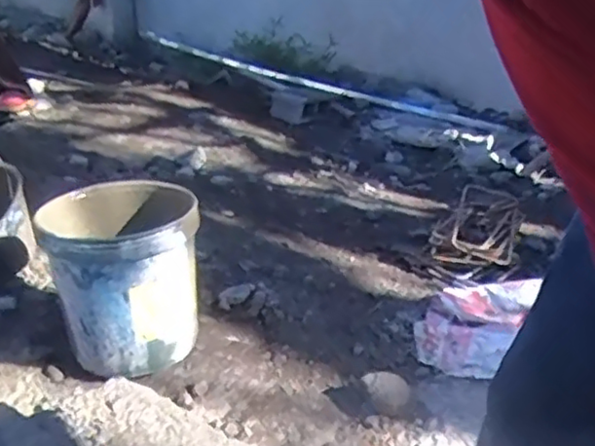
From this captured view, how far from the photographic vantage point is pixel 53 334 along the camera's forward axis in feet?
5.061

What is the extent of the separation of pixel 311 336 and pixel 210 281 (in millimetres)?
359

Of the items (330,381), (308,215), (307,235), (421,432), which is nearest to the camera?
(421,432)

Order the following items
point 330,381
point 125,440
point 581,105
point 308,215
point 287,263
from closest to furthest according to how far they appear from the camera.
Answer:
point 581,105 < point 125,440 < point 330,381 < point 287,263 < point 308,215

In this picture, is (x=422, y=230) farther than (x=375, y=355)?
Yes

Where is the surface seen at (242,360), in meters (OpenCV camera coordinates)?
(-0.122, 0.309, 1.489)

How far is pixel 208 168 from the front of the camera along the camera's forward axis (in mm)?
2946

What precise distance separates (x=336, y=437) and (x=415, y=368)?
0.997 ft

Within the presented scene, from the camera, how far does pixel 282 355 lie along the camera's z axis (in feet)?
4.970

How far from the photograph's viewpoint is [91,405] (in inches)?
44.33

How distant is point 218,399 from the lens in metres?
1.368

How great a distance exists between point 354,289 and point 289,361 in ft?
1.449

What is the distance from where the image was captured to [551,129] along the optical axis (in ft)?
0.698

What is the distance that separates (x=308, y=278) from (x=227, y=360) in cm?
45.9

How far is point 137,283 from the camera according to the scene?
4.189 feet

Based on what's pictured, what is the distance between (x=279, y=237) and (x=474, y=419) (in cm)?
104.2

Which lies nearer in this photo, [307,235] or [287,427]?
[287,427]

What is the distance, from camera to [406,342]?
1582mm

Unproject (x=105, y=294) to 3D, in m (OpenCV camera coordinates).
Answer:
(-0.368, 0.137, 1.279)

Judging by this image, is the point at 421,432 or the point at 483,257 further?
the point at 483,257

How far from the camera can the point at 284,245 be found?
2133mm

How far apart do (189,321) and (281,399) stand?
0.843 feet

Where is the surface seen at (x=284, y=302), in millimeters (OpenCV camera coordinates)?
(-33, 208, 1731)
